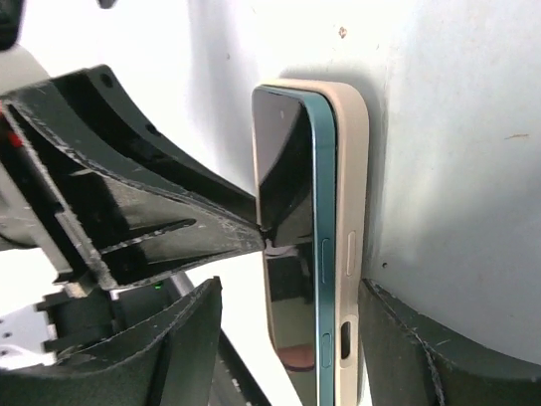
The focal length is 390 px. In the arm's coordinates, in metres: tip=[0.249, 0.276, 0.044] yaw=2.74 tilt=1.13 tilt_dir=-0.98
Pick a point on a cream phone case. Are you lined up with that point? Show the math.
Cream phone case: at (344, 99)
Where the gripper would land if lowered vertically: (302, 281)
Gap right in the image ~ 0.012 m
Gap up in the image ~ 0.067 m
Image right, in the arm's axes = (cos(yaw), sin(yaw)) = (cos(2.74), sin(2.74)) = (-0.920, 0.391)
Image up, in the arm's axes = (-sin(yaw), cos(yaw)) = (-0.391, -0.920)
Move = gap right * image right + gap up * image up = 0.012 * (-0.920, 0.391) + 0.067 * (-0.391, -0.920) = (-0.037, -0.057) m
Target = tip + move = (0.249, 0.276) + (-0.037, -0.057) = (0.212, 0.219) m
Distance to move = sqrt((-0.037)**2 + (-0.057)**2) = 0.068 m
Lined up (within 0.02 m)? 0.068 >= 0.02, so no
